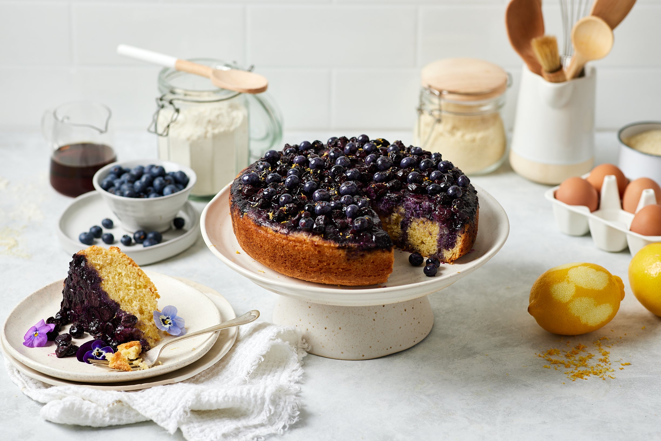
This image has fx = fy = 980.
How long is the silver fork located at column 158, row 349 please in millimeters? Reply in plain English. About 152 millimetres.
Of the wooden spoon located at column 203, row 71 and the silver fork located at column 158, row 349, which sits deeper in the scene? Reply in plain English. It's the wooden spoon.
